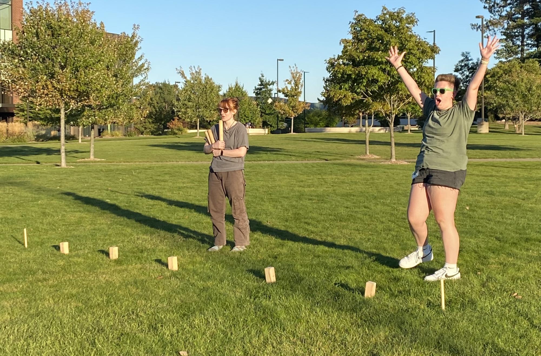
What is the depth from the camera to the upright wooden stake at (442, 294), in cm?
382.2
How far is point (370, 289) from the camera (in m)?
4.059
